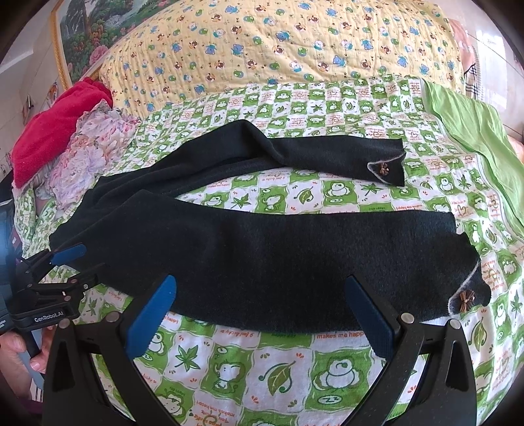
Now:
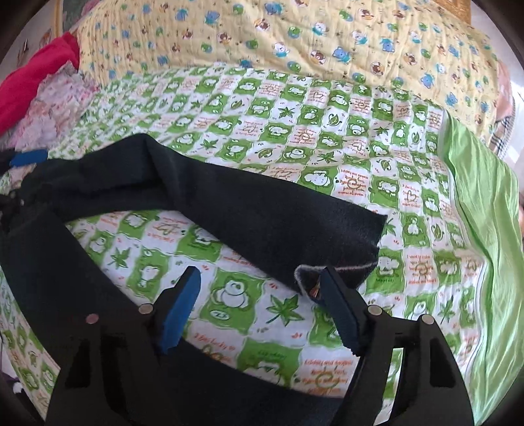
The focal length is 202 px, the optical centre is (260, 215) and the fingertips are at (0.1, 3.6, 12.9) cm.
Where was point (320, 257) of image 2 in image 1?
[376, 159]
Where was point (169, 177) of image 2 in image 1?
[268, 144]
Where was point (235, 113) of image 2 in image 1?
[282, 114]
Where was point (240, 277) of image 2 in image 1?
[338, 181]
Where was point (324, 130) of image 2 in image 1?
[345, 113]
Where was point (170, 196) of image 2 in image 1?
[271, 156]
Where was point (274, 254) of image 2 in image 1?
[352, 164]
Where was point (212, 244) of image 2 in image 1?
[311, 174]
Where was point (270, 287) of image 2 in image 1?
[356, 182]
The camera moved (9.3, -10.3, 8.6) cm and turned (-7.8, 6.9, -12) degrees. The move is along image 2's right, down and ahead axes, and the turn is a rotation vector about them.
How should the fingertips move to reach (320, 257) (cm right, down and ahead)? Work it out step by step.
In image 1: (376, 159)
Lens distortion: too large to triangulate
Depth ≈ 13.8 cm
Right of the camera ≈ 4.3 cm
Down from the camera ≈ 3.0 cm
Offset = (right, down, depth) - fingertips = (4.3, 3.0, 13.8) - (0.1, 3.6, 12.9) = (4.2, -0.6, 0.9) cm
If I closed now, would that point be between the fingertips? maybe
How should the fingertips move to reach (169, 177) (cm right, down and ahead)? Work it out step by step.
In image 1: (268, 144)
Lens distortion: too large to triangulate
Depth ≈ 17.7 cm
Right of the camera ≈ -8.8 cm
Down from the camera ≈ -3.7 cm
Offset = (right, down, depth) - fingertips = (-8.8, -3.7, 17.7) - (0.1, 3.6, 12.9) = (-8.9, -7.3, 4.8) cm
If I closed now, would that point be between the fingertips? no
